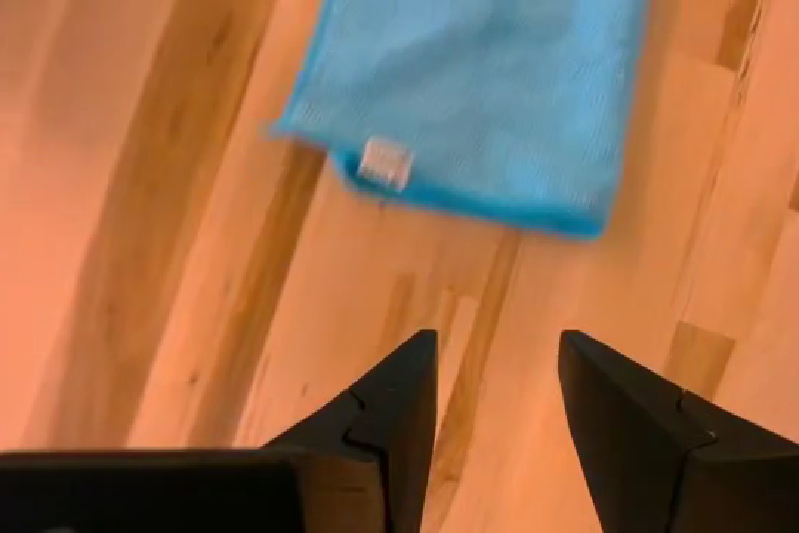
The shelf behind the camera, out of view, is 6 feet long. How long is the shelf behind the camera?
6 feet

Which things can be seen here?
A blue cloth with a small pale tag, a wooden surface and two black gripper fingers.

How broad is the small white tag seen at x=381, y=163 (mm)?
24 mm

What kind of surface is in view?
Wood with a visible grain

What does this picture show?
A black two-fingered gripper is held open above a wooden surface with a blue cloth lying on it.

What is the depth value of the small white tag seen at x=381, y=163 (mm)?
222 mm

